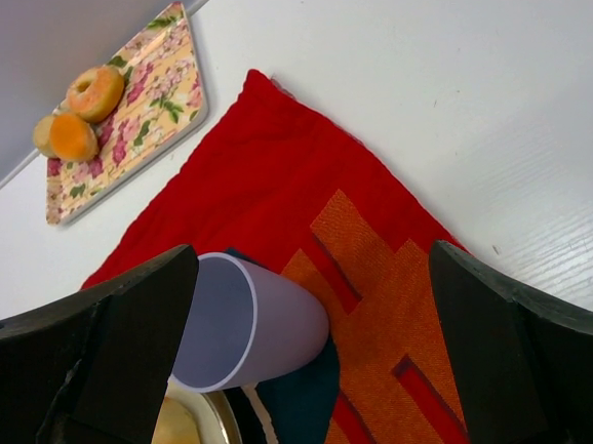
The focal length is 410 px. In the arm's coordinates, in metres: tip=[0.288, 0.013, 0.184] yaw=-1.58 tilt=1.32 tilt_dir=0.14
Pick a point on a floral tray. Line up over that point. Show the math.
Floral tray: at (161, 108)
Where the gripper would land: (434, 305)
Gap right in the picture ~ -0.308 m
Gap up in the picture ~ 0.264 m
Picture right, in the arm's axes = (cos(yaw), sin(yaw)) = (cos(-1.58), sin(-1.58)) = (-0.009, -1.000)
Picture up, in the arm's axes = (-sin(yaw), cos(yaw)) = (1.000, -0.009)
Move = gap right * picture right + gap up * picture up = -0.308 * (-0.009, -1.000) + 0.264 * (1.000, -0.009) = (0.267, 0.306) m
Goal = tip + move = (0.288, 0.013) + (0.267, 0.306) = (0.555, 0.319) m
Distance to move = sqrt(0.267**2 + 0.306**2) = 0.406 m
Lined up before moving (within 0.02 m)? 0.406 >= 0.02, so no
